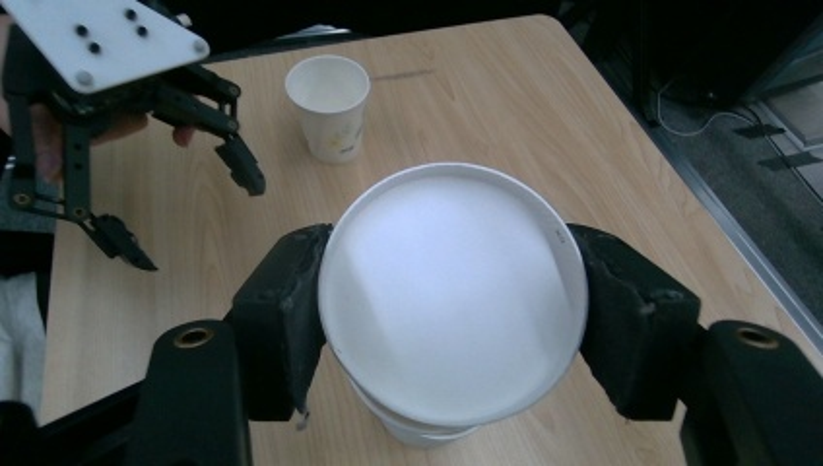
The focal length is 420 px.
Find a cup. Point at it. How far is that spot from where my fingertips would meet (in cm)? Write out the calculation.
Where the fingertips would meet: at (444, 257), depth ≈ 11.2 cm
Cup: at (327, 80), depth ≈ 38.8 cm
Ahead = object depth - fingertip depth = 38.8 - 11.2 = 27.6 cm
Right of the fingertips ≈ -8.6 cm
Down from the fingertips ≈ -14.7 cm
Total distance = √(ahead² + right² + down²) = √(27.6² + (-8.6)² + (-14.7)²) = 32.4 cm
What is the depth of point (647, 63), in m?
1.300
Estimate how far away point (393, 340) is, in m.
0.082
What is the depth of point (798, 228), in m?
1.165
